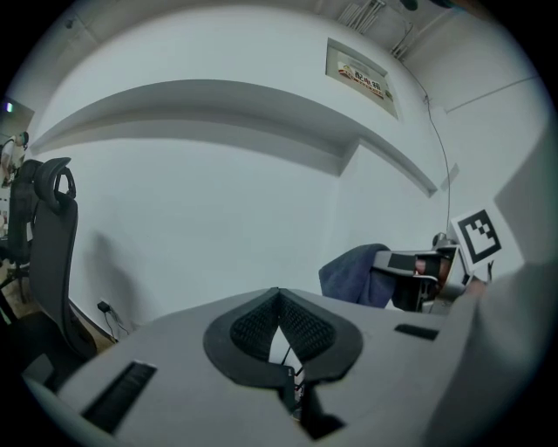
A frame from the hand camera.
Prompt: how about the surface at (356, 120), is it farther than 6 in from the camera
Answer in JSON.
Response: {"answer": true}

Prompt: The surface at (357, 295) vs the surface at (384, 186), which is nearer the lens? Answer in JSON.
Response: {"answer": "surface at (357, 295)"}

Prompt: How far apart, point to point, are the cloth at (354, 274) and the surface at (304, 218)? (in inches) A rough figure will do. Answer in JSON.
Response: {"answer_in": 14}

